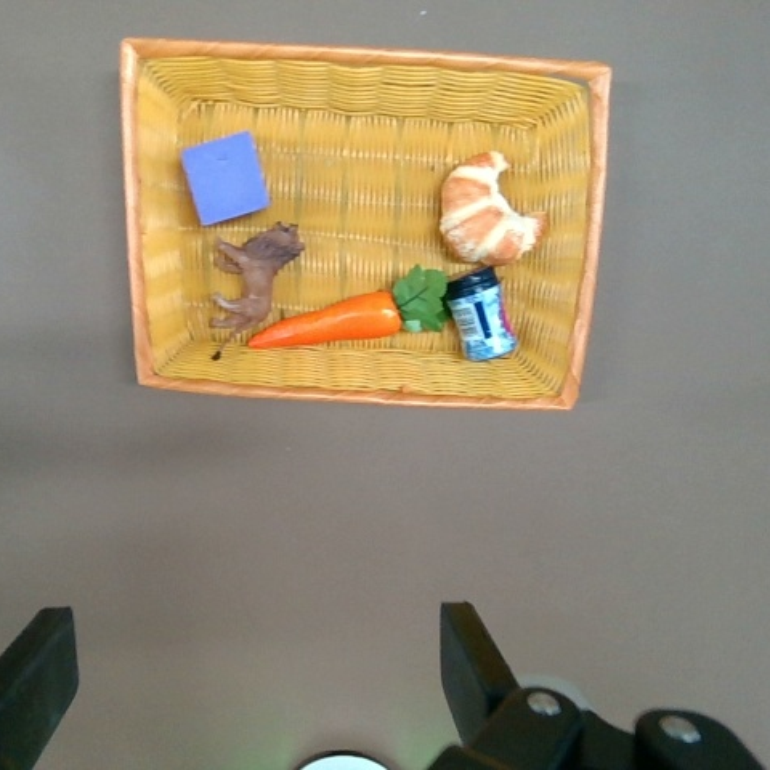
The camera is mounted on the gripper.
Would the test x < width / 2 evaluate to true for the brown furry toy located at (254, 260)? yes
Someone mistakenly called the smaller of these two the bigger one. Which did they call bigger, the purple cube located at (222, 167) or the yellow basket located at (360, 129)? the purple cube
If each had a box made to fit it snugly and you swapped their boxes, which would rattle around loosely, the purple cube located at (222, 167) or the yellow basket located at (360, 129)? the purple cube
